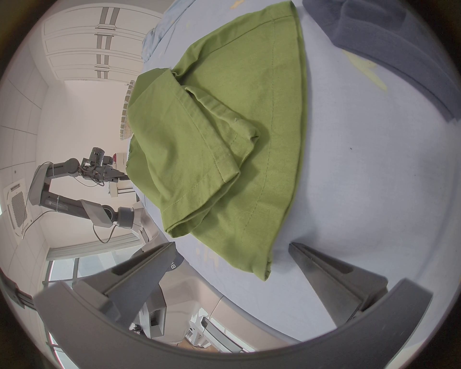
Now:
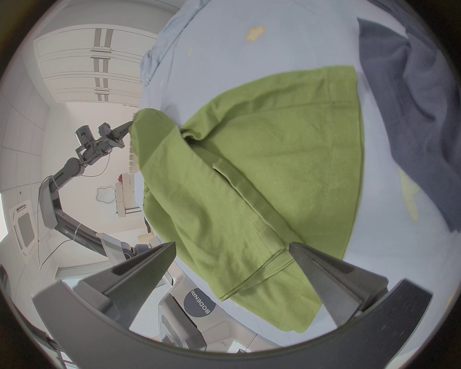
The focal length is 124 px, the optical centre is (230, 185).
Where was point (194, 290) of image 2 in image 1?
[165, 246]
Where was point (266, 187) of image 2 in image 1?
[224, 90]
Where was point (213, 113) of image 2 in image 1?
[192, 53]
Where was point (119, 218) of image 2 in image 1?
[111, 197]
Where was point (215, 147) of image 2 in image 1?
[191, 80]
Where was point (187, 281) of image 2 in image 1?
[159, 236]
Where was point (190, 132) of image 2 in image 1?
[174, 71]
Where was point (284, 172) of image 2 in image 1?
[238, 74]
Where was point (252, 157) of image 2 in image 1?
[216, 74]
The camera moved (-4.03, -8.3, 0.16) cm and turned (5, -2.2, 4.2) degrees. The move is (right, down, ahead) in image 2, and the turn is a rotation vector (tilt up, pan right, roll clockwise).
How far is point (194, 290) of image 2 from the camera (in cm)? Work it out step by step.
Same point in image 1: (165, 246)
Lens distortion: too large to triangulate
Estimated depth ≈ 24.1 cm
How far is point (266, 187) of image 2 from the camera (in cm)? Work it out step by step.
Same point in image 1: (224, 90)
Lens distortion: too large to triangulate
Estimated depth ≈ 10.9 cm
